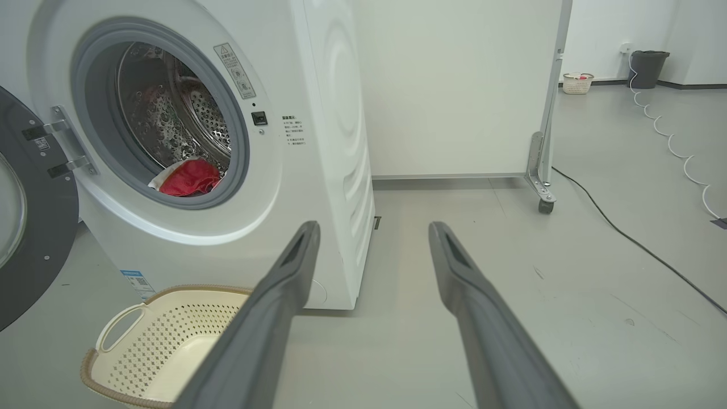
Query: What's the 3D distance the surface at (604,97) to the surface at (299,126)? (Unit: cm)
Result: 272.6 cm
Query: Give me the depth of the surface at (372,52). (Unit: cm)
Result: 87.8 cm
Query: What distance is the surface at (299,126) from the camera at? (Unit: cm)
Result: 43.2 cm
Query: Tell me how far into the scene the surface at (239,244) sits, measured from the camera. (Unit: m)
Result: 0.577 m
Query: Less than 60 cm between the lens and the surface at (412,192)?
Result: no
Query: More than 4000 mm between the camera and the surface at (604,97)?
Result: no
